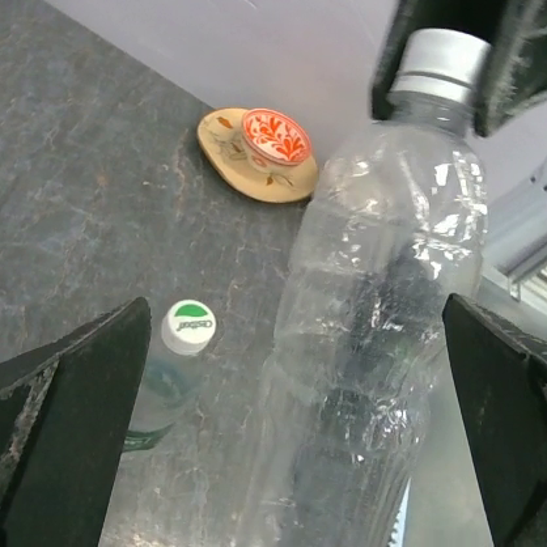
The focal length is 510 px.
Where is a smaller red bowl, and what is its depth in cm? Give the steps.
Pixel: (274, 135)
Edge pixels: (242, 118), (309, 156)
Size in the image = sqrt((309 - 242)^2 + (156 - 118)^2) = 77 px
Actual size ≈ 11.8 cm
Distance = focal length * actual size / size in the image = 510 * 11.8 / 77 = 78.2 cm
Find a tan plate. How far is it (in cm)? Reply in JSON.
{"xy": [291, 186], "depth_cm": 80.0}
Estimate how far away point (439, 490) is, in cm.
60.2
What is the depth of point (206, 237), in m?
0.675
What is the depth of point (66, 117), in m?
0.690
